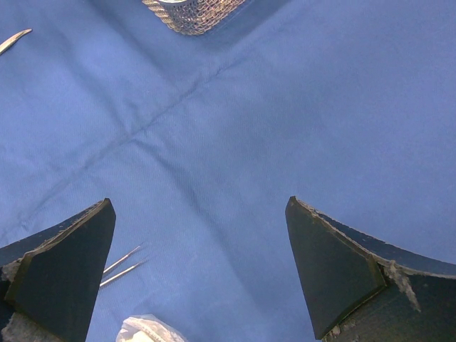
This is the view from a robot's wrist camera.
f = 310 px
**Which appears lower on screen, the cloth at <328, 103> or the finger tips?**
the finger tips

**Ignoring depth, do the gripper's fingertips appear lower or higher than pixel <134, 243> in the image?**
higher

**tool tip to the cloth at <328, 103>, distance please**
174 millimetres

